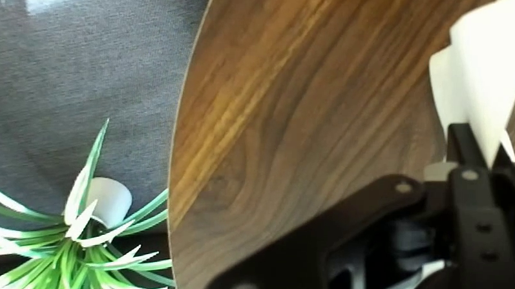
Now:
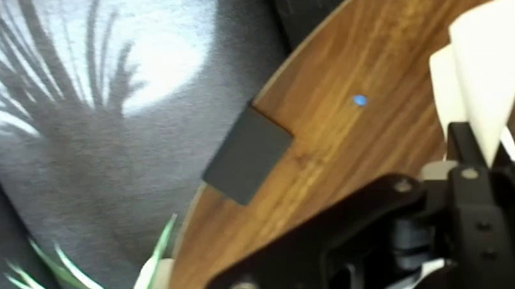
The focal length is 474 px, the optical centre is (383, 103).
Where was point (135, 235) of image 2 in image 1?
[55, 154]
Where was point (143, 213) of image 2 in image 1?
[64, 128]
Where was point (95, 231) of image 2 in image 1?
[5, 152]
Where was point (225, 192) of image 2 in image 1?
out of view
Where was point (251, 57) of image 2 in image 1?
out of view
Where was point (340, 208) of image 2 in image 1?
on the gripper
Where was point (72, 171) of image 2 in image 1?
out of view
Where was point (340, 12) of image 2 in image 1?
out of view
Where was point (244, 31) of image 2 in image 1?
out of view
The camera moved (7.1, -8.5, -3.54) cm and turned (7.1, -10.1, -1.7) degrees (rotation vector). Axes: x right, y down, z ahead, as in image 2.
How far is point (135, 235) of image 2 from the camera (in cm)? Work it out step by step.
Match in image 1: (55, 154)
Lens distortion: small
Without the rotation = (55, 154) rotated by (-7.1, 10.1, 1.7) degrees = (159, 199)
Parallax in y = 199 - 235 = -36 px
Pixels from centre = 199 - 103 = 96 px
Depth = (focal length · move down - pixels from centre · move ahead) / parallax = (474 · (-8.5) - 96 · (-3.54)) / (-36) = (-4029 - (-339.84)) / (-36) = -3689.16 / (-36) = 102.5 cm
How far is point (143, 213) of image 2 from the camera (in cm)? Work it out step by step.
Match in image 1: (64, 128)
Lens distortion: small
Without the rotation = (64, 128) rotated by (-7.1, 10.1, 1.7) degrees = (169, 175)
Parallax in y = 175 - 213 = -38 px
Pixels from centre = 175 - 103 = 72 px
Depth = (focal length · move down - pixels from centre · move ahead) / parallax = (474 · (-8.5) - 72 · (-3.54)) / (-38) = (-4029 - (-254.88)) / (-38) = -3774.12 / (-38) = 99.3 cm
